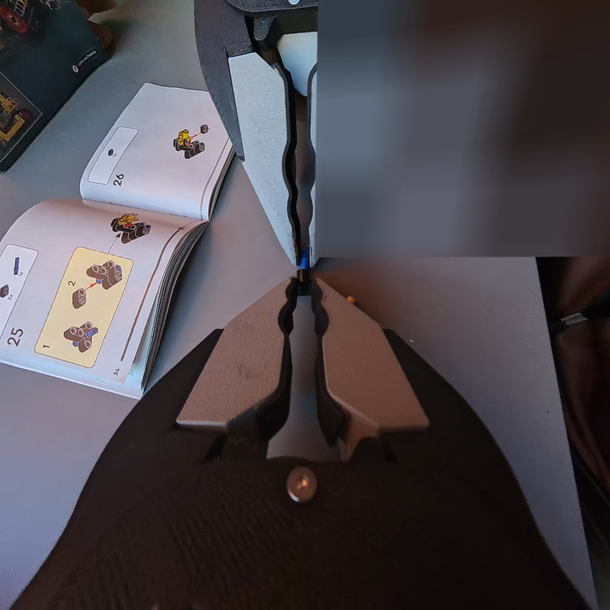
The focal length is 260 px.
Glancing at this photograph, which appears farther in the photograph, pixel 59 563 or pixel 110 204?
pixel 110 204

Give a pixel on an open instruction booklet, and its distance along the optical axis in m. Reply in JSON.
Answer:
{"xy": [109, 264], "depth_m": 0.148}

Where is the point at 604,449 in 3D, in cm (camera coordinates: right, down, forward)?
(24.4, 11.7, 20.9)

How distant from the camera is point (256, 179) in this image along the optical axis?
136 millimetres

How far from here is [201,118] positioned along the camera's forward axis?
0.20 metres

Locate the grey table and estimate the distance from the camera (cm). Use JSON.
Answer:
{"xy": [445, 330], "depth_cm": 15.1}

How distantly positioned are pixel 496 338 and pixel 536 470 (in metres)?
0.07

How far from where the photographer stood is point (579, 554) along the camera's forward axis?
11.8cm

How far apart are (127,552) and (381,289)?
0.15 meters

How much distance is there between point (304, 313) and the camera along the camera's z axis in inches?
6.25

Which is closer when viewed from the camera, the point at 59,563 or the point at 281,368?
the point at 59,563

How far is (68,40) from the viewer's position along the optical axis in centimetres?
20.6

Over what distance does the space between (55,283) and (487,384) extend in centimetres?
25.0

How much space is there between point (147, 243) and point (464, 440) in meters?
0.17

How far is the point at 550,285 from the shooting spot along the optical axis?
0.744ft

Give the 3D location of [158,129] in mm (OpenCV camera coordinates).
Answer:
(-115, -138, 201)

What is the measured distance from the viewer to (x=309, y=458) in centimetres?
13.6

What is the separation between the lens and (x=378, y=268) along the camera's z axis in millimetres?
165

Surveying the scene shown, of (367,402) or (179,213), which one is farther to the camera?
(179,213)
